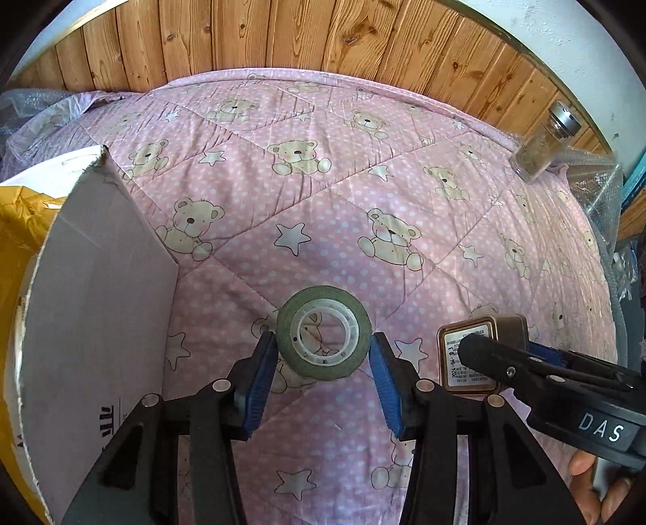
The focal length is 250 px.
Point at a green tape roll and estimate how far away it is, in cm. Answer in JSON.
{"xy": [299, 310], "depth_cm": 12.1}
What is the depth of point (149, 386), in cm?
11.2
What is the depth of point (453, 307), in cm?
19.2
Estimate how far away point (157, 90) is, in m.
0.268
